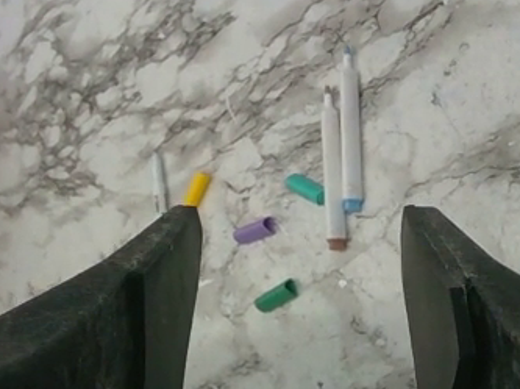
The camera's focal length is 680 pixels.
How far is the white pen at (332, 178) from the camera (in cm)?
46.0
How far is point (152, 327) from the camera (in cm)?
10.4
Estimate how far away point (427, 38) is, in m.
0.432
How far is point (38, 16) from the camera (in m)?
0.734
